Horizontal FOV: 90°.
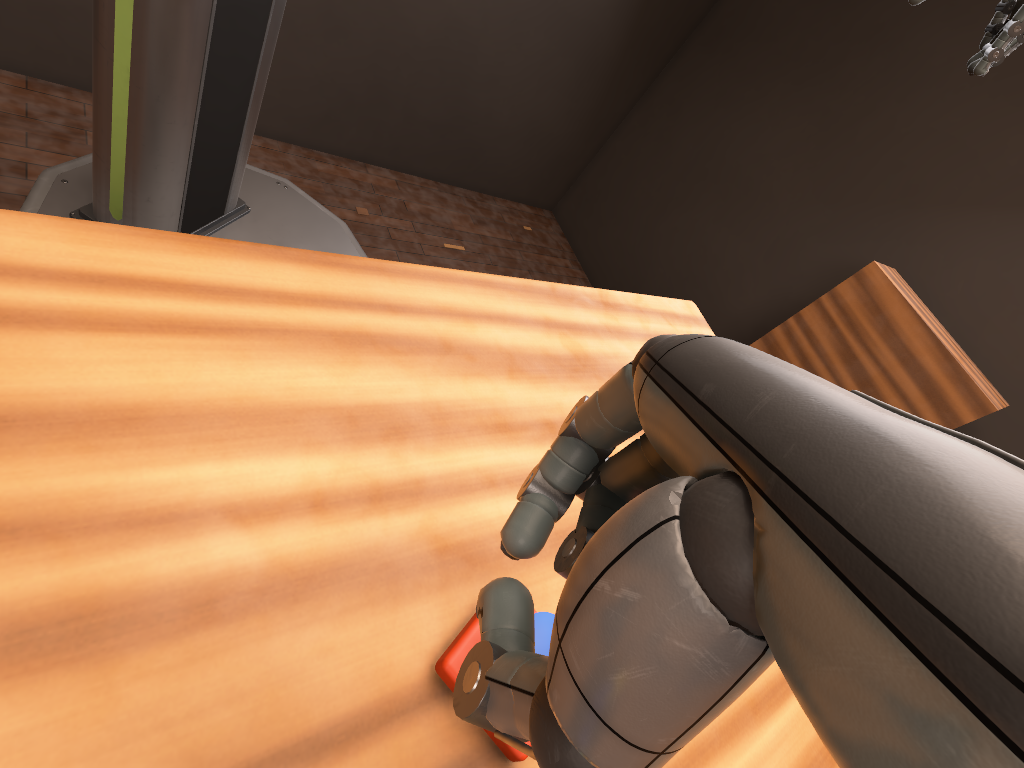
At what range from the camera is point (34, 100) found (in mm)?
1194

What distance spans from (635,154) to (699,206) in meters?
0.375

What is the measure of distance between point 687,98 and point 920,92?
703mm

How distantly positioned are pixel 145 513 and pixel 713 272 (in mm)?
1810

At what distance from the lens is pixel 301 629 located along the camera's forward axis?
229 mm

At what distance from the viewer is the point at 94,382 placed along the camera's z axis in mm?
237

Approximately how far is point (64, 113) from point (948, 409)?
6.942 ft

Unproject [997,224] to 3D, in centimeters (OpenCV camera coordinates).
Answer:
(114.8, -37.7, 121.7)

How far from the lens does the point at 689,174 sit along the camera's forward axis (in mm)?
1816

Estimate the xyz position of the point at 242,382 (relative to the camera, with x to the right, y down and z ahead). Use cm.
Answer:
(-14.4, -0.1, 27.6)

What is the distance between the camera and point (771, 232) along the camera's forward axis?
161.0cm

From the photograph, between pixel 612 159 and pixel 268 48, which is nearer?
pixel 268 48

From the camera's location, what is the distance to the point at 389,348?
1.130 ft

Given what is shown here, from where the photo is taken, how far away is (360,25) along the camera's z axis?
1.387 m

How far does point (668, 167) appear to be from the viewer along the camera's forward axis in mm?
1878

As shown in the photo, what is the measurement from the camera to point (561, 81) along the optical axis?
5.800 feet

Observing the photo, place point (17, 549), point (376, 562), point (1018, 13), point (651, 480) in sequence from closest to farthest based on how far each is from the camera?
1. point (651, 480)
2. point (17, 549)
3. point (376, 562)
4. point (1018, 13)

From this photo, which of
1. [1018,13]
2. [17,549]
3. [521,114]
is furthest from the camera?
[521,114]

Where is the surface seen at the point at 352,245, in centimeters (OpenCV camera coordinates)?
(-35.2, -30.6, 113.6)

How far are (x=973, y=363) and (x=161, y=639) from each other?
61.57 inches

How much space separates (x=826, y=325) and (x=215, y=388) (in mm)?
1383

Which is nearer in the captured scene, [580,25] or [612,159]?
[580,25]

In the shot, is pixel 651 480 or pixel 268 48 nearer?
pixel 651 480
